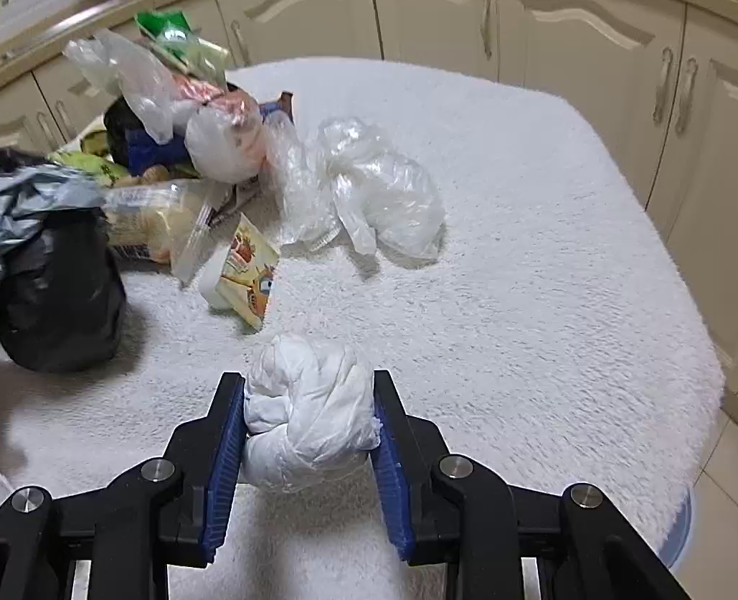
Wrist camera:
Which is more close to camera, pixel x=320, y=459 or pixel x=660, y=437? pixel x=320, y=459
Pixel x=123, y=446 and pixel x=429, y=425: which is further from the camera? pixel x=123, y=446
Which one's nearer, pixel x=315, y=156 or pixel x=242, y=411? pixel x=242, y=411
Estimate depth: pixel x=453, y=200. 23.3 centimetres
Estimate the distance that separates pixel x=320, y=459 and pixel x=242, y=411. 2.4 centimetres
